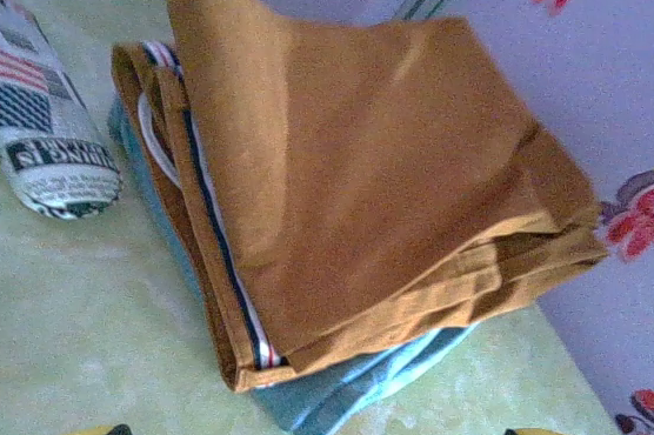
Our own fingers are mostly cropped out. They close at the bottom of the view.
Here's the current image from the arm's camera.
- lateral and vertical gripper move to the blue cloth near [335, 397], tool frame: right 1.0 centimeters and down 11.5 centimeters
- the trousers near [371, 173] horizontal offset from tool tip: right 3.3 centimeters
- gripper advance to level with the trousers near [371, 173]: 22.8 centimeters
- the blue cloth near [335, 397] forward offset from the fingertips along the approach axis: 12.8 centimeters
